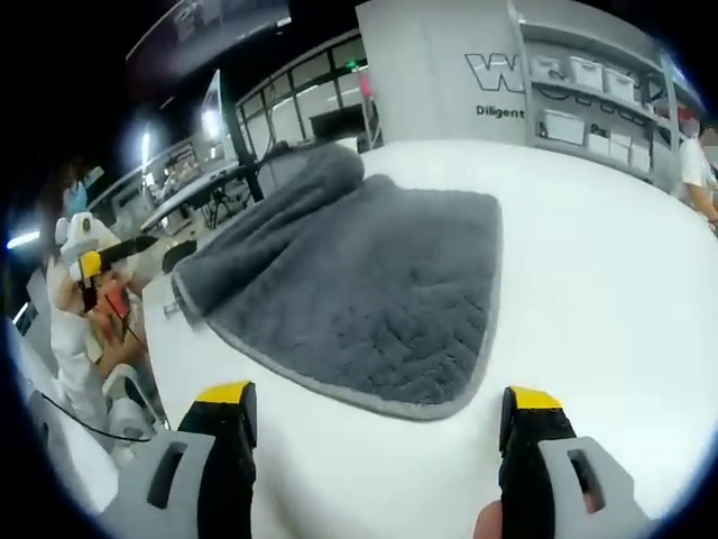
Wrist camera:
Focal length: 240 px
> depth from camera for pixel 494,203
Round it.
11 inches
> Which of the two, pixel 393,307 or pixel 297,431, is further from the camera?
pixel 393,307
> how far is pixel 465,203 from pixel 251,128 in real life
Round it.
228 inches
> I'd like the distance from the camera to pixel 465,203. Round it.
12 inches
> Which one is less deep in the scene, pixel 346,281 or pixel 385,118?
pixel 346,281
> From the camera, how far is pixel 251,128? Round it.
160 inches
